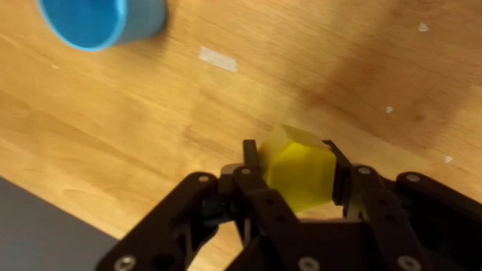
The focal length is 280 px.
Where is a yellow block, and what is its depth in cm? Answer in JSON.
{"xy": [305, 173], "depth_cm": 14.0}
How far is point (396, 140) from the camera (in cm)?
26.4
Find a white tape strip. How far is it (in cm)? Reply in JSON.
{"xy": [218, 59], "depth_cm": 28.5}
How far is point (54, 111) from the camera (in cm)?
36.8
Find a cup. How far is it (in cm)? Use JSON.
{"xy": [145, 17], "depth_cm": 25.1}
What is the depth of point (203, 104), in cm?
30.5
